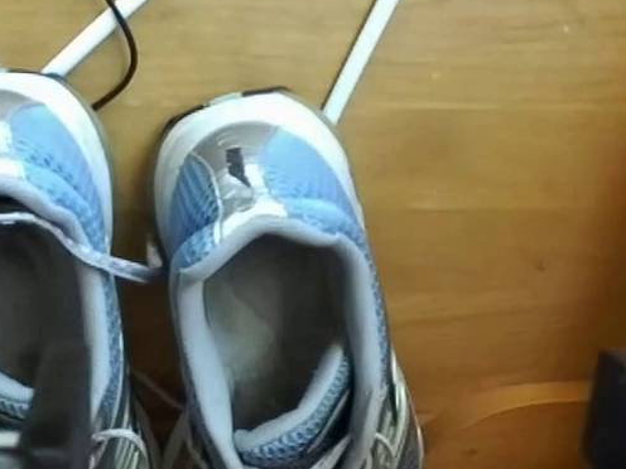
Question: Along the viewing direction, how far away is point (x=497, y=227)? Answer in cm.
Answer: 45.0

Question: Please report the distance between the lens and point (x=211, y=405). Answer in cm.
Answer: 33.6

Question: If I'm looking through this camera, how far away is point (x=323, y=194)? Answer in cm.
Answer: 33.3

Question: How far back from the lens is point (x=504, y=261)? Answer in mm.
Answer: 459

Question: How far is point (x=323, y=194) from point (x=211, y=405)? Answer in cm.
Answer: 8.7

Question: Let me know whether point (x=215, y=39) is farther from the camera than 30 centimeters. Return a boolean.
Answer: true

